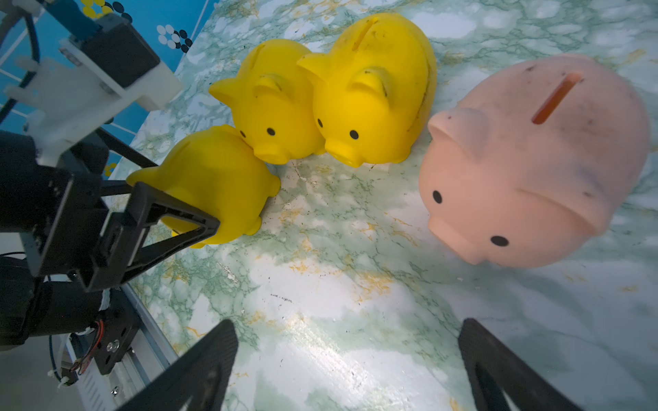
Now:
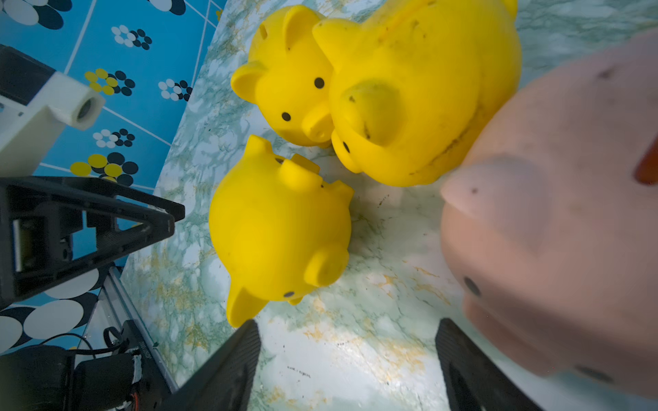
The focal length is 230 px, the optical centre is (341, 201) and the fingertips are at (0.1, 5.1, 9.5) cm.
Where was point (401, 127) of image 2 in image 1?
[395, 91]
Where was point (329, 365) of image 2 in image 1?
[310, 292]
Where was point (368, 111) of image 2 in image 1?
[381, 76]
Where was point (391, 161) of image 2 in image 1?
[392, 120]
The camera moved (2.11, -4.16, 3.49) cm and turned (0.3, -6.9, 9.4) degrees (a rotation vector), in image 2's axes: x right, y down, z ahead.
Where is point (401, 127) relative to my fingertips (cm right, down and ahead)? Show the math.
Match in image 1: (395, 91)
Lens distortion: small, but non-square pixels can throw off triangulation
Depth by eye ≈ 11.6 cm
Right of the camera ≈ 3.0 cm
Down from the camera ≈ -3.5 cm
From the fingertips = (right, down, depth) - fingertips = (3.0, -3.5, 11.6) - (0.1, 5.1, 9.5) = (2.9, -8.6, 2.1) cm
Between the fingers? no
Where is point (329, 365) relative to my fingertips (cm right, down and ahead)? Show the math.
Match in image 1: (310, 292)
Lens distortion: small
With the camera's turn undone = (310, 292) rotated by (-0.3, 6.9, -9.4) degrees = (353, 295)
Shift in y = 295 - 365 = -70 px
Pixels from centre = 295 - 201 = 94 px
Depth = (focal length · move down - pixels from centre · move ahead) / shift = (230 · (-4.16) - 94 · 3.49) / (-70) = (-956.8 - 328.06) / (-70) = -1284.86 / (-70) = 18.4 cm
Right of the camera ≈ -1.0 cm
Down from the camera ≈ 12.4 cm
From the fingertips = (right, down, depth) - fingertips = (-1.0, 12.4, 18.4) - (0.1, 5.1, 9.5) = (-1.1, 7.3, 8.9) cm
Between the fingers? no
